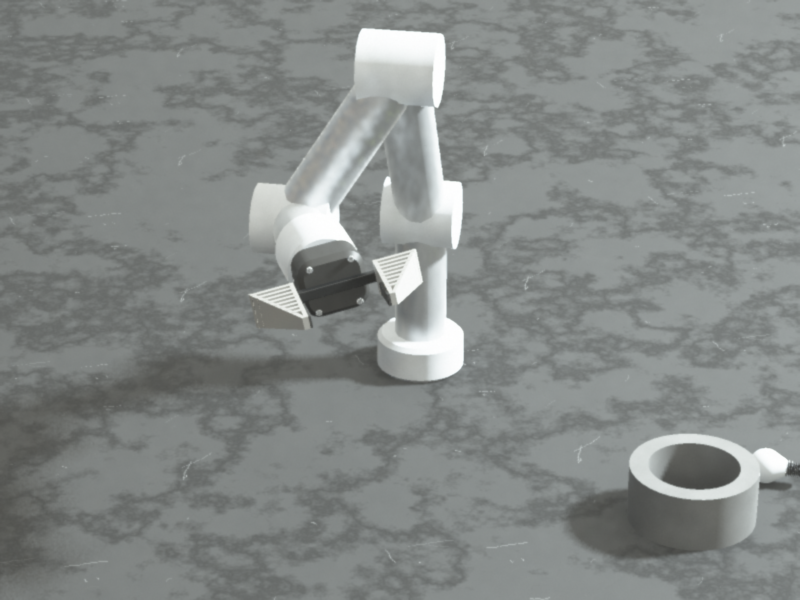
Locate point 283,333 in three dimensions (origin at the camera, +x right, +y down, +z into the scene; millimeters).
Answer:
(-111, 32, 2278)

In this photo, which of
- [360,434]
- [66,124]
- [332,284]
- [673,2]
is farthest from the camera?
[673,2]

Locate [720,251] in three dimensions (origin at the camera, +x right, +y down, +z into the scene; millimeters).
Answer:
(328, -50, 2446)

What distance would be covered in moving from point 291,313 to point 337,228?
127 millimetres

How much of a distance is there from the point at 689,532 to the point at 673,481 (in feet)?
0.292

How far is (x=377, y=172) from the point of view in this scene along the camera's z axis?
8.610 ft

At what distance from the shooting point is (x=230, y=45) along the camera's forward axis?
9.774 ft

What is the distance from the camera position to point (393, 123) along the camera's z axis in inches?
77.95

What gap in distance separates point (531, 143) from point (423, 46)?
30.27 inches

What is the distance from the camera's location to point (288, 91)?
2.840 m

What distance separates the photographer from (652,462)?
1984 millimetres

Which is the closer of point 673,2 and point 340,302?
point 340,302

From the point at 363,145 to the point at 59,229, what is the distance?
0.606m

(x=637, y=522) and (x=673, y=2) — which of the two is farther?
(x=673, y=2)

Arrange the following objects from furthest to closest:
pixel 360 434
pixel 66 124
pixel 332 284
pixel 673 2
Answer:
pixel 673 2 > pixel 66 124 > pixel 360 434 > pixel 332 284

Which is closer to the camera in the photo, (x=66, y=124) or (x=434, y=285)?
(x=434, y=285)

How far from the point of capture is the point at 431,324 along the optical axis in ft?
7.156

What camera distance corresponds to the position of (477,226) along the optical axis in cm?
249.8

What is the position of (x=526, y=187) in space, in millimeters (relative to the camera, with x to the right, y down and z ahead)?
(137, -122, 2589)

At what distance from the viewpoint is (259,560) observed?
192.1 cm

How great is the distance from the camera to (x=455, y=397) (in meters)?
2.166

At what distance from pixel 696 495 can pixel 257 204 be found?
438 mm

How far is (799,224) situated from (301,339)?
0.577 metres
